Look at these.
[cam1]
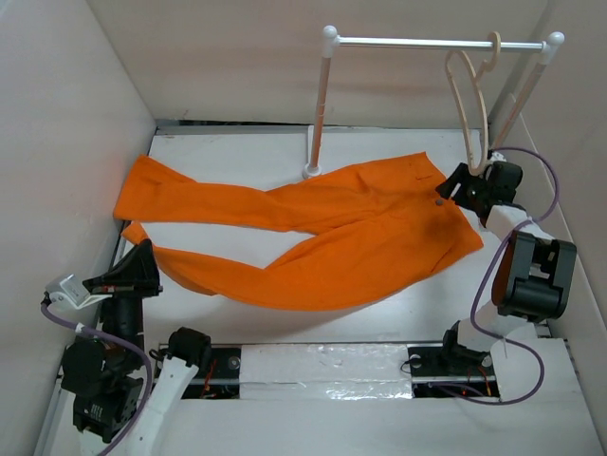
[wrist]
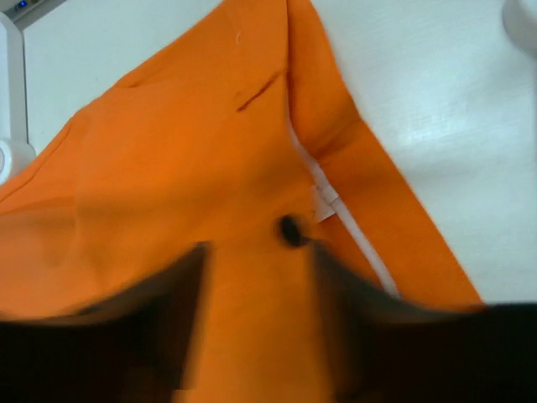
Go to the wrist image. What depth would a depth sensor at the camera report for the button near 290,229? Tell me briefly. About 23.6 cm from the camera.
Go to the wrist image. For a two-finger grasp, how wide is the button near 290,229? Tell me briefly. Probably around 1.5 cm.
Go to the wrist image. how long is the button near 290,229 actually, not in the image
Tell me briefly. close to 2.4 cm
